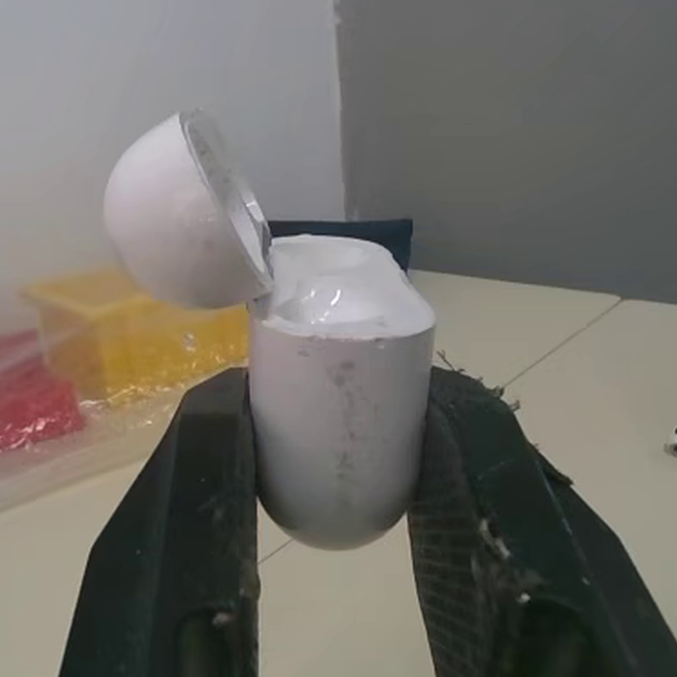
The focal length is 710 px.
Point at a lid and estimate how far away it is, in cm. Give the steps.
Position in the image: (185, 223)
Opposite edges: (139, 138), (227, 304)
Span in the image = sqrt((227 - 139)^2 + (304 - 138)^2) = 188 px
True span ≈ 1.9 cm
Depth = focal length * true span / span in the image = 710 * 1.9 / 188 = 7.2 cm
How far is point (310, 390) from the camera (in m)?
0.074
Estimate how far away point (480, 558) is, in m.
0.063
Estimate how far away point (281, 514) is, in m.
0.081
